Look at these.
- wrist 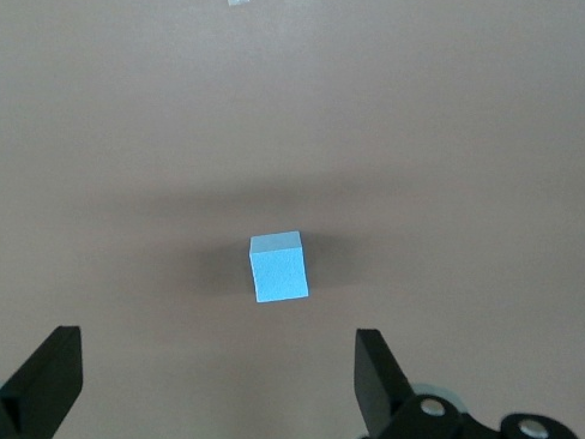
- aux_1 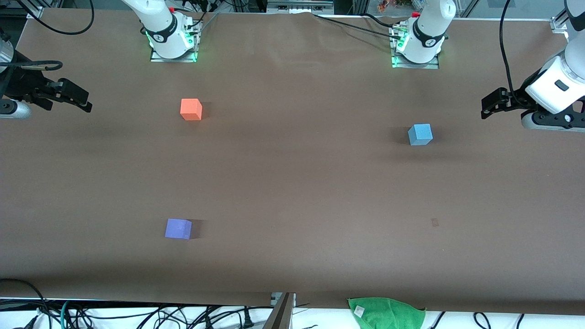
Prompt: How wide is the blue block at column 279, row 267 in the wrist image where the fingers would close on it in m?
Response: 0.059 m

